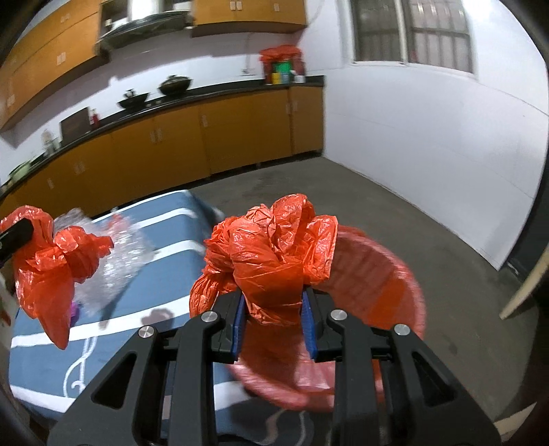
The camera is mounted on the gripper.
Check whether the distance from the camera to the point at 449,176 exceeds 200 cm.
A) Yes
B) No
B

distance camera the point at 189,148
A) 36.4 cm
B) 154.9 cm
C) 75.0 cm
B

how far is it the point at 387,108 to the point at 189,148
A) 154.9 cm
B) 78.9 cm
A

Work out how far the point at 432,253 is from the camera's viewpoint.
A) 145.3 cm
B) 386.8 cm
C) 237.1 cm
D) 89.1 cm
D

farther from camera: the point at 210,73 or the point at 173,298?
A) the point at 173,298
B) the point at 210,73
B

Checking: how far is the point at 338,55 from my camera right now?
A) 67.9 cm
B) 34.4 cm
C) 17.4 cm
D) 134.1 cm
D

